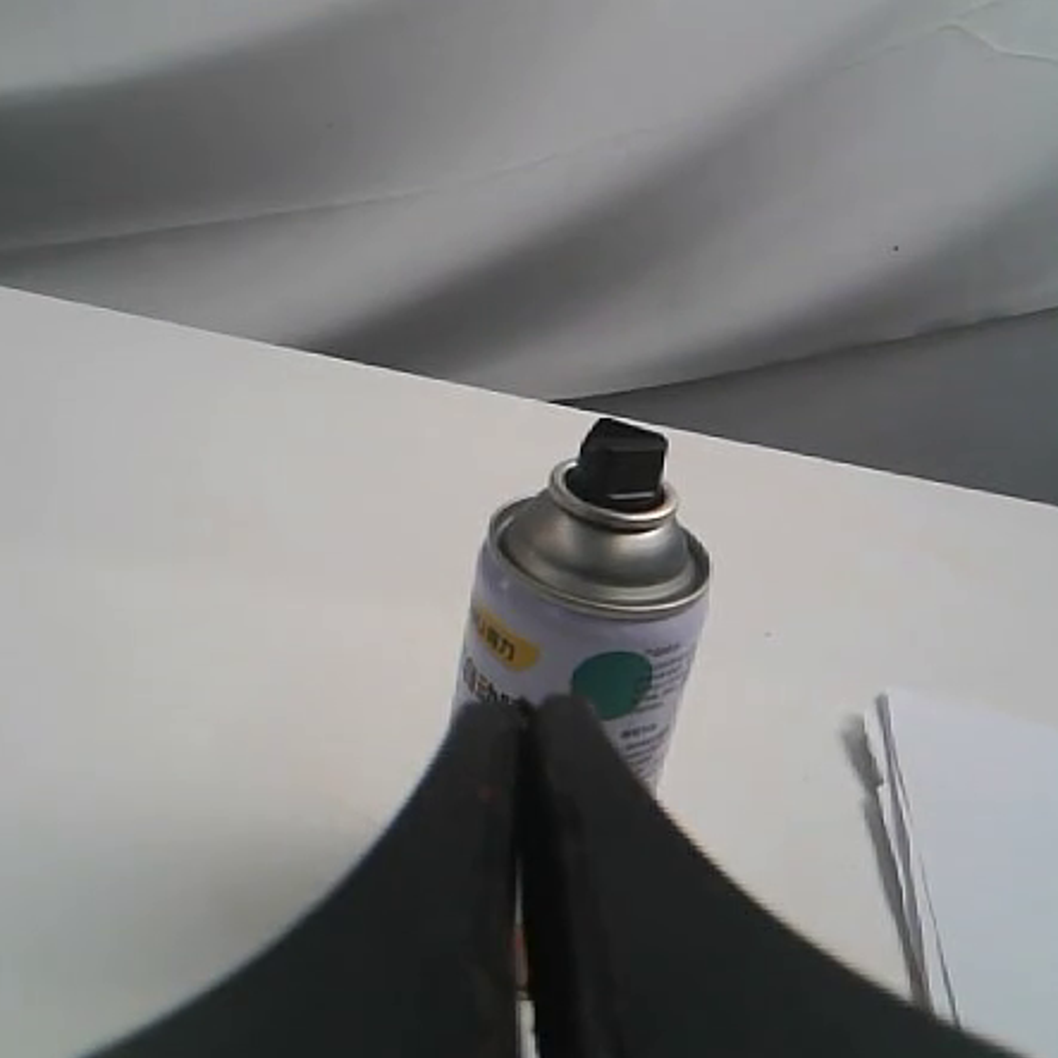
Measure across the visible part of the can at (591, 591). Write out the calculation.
Real size ≈ 5.7 cm
Endpoints: (477, 559), (700, 622)
Size in the image = √((700 − 477)² + (622 − 559)²) = 232 px
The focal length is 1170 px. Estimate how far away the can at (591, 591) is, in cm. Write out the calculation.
Depth = focal length × real size ÷ size in the image = 1170 × 5.7 ÷ 232 = 28.7 cm
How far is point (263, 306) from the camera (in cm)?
100.1
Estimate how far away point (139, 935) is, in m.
0.330
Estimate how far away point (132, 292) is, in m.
1.010
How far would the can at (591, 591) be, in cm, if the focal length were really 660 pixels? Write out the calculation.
Depth = focal length × real size ÷ size in the image = 660 × 5.7 ÷ 232 = 16.2 cm
